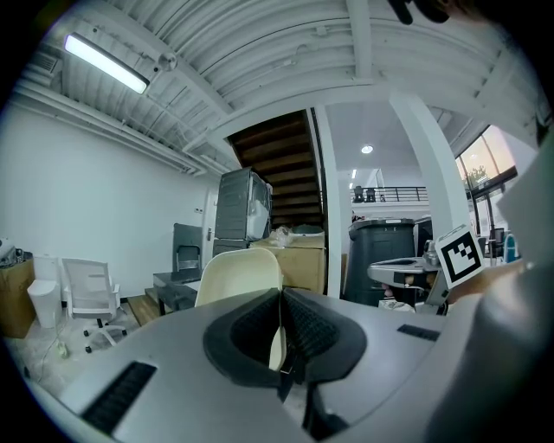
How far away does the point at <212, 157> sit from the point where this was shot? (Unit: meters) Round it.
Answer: 2.25
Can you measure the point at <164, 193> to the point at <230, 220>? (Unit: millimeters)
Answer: 1780
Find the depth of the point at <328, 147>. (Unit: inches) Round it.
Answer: 42
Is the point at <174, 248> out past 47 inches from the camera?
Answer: yes
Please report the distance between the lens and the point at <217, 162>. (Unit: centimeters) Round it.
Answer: 232
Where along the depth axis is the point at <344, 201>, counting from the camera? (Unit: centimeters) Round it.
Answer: 175
